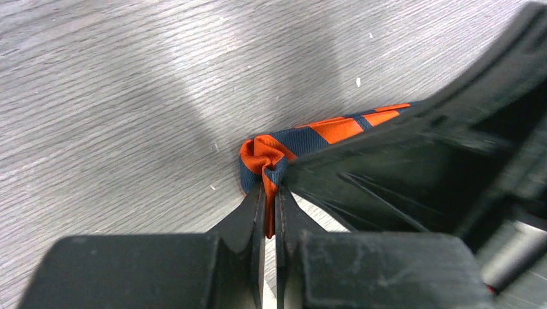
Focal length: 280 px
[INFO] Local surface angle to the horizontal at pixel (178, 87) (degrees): 0
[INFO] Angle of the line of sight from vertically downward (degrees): 32
